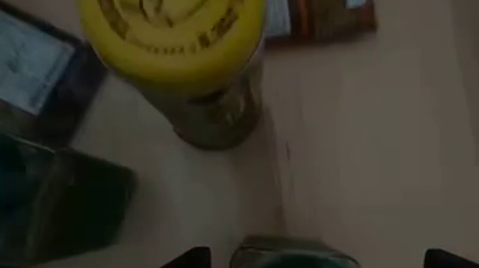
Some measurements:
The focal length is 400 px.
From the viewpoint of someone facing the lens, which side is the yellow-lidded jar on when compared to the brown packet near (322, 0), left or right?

Right.

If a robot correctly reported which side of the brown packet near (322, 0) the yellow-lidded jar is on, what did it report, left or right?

Left.

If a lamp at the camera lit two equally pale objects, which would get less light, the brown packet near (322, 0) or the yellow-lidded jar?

The brown packet.

